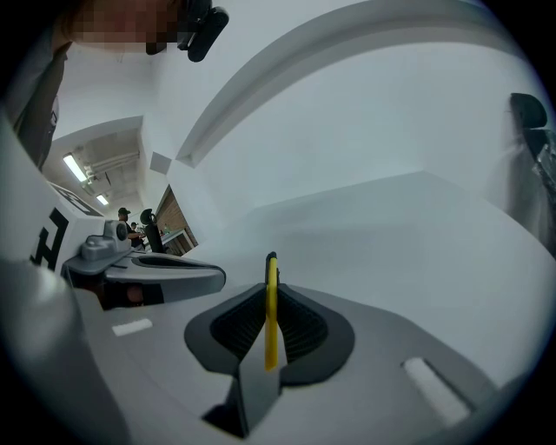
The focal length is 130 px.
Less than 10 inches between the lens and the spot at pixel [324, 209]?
No
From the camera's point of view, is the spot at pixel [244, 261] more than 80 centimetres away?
No
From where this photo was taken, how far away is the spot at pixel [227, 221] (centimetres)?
125.9 centimetres
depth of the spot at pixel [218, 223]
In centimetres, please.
134.8 centimetres
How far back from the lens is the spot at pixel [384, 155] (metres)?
0.438 metres
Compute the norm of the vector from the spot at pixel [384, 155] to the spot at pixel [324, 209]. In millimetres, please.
384 millimetres
